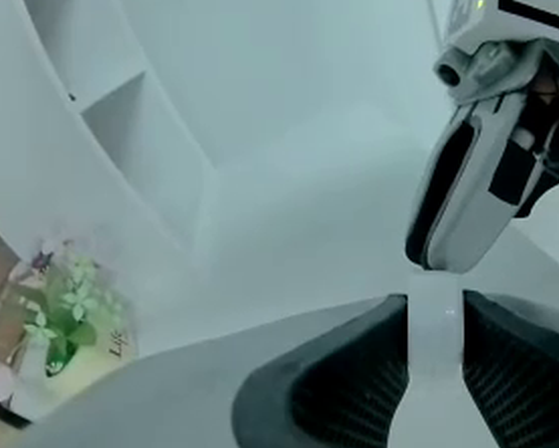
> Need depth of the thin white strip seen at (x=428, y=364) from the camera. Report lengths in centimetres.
Roughly 10 centimetres.
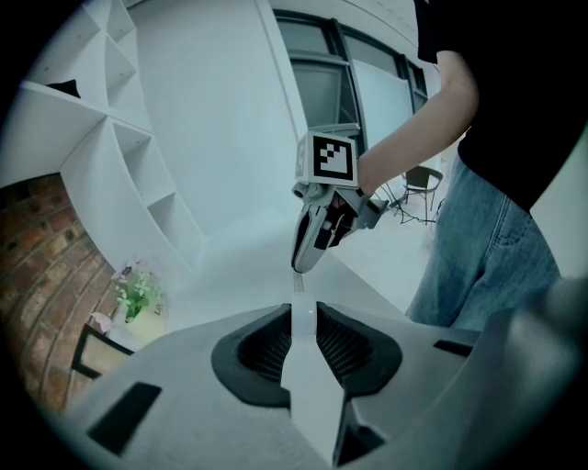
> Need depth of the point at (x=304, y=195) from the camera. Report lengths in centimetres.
Roughly 20 centimetres.
